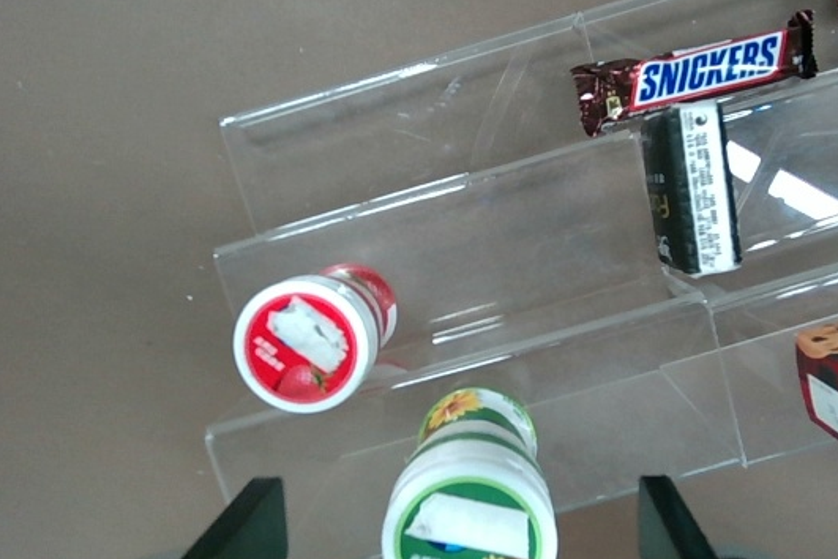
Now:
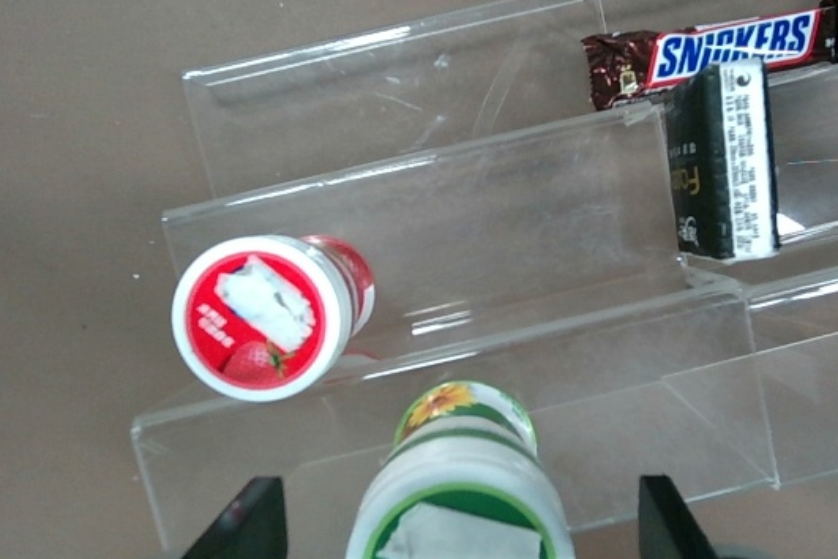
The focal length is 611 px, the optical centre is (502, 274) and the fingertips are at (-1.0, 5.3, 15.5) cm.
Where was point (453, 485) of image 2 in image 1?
[460, 479]
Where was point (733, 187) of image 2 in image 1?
[696, 212]
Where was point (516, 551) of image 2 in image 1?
[510, 527]
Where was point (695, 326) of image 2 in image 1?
[667, 333]
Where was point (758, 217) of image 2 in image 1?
[719, 236]
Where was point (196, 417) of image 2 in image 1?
[257, 426]
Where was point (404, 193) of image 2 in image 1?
[417, 223]
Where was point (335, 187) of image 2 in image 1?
[357, 220]
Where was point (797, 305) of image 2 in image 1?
[758, 309]
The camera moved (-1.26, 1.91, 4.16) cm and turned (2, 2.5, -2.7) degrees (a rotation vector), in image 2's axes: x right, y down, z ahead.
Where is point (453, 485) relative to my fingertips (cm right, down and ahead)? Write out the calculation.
In image 1: (460, 479)
Lens distortion: small
Corrected for the turn = (460, 479) rotated by (-2, -2.5, 2.7) degrees = (422, 501)
Disparity in x = 422 - 453 = -31 px
Pixels from centre = 422 - 502 = -80 px
Depth = (focal length * move right - pixels from centre * move ahead) / disparity = (611 * (-1.26) - (-80) * 4.16) / (-31) = (-769.86 - (-332.8)) / (-31) = -437.06 / (-31) = 14.1 cm
Right of the camera = (x - centre x) * depth / focal length = (453 - 502) * 14.1 / 611 = -1.1 cm
Down from the camera = (y - centre y) * depth / focal length = (485 - 274) * 14.1 / 611 = 4.9 cm
Offset = (right, down, depth) - fingertips = (-1.1, 4.9, 14.1) - (-1.0, 5.3, 15.5) = (-0.1, -0.4, -1.4) cm
Would the fingertips close on that exact spot? yes
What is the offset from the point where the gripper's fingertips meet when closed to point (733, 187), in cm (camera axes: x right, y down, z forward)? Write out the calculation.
In image 1: (696, 212)
Lens distortion: small
Corrected for the turn = (696, 212) rotated by (-2, -2.5, 2.7) degrees = (669, 243)
Disparity in x = 669 - 733 = -64 px
Pixels from centre = 669 - 502 = 167 px
Depth = (focal length * move right - pixels from centre * move ahead) / disparity = (611 * (-1.26) - 167 * 4.16) / (-64) = (-769.86 - 694.72) / (-64) = -1464.58 / (-64) = 22.9 cm
Right of the camera = (x - centre x) * depth / focal length = (733 - 502) * 22.9 / 611 = 8.7 cm
Down from the camera = (y - centre y) * depth / focal length = (187 - 274) * 22.9 / 611 = -3.3 cm
Offset = (right, down, depth) - fingertips = (8.7, -3.3, 22.9) - (-1.0, 5.3, 15.5) = (9.7, -8.6, 7.4) cm
Would the fingertips close on that exact spot? no
